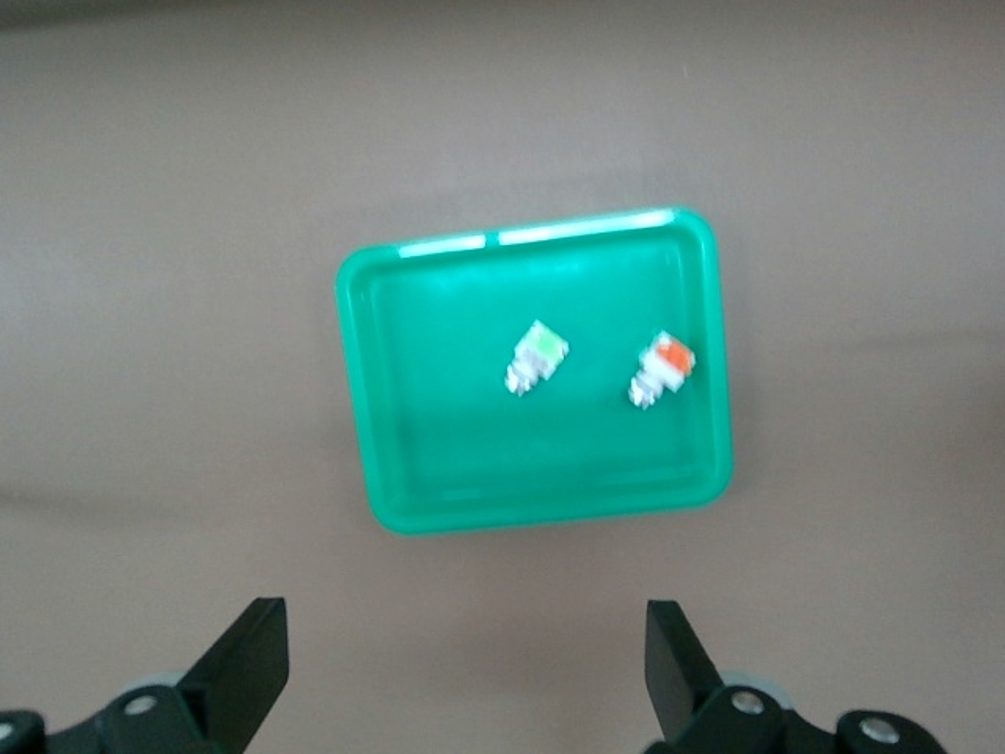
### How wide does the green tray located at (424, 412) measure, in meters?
0.336 metres

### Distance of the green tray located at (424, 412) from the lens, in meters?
0.582 metres

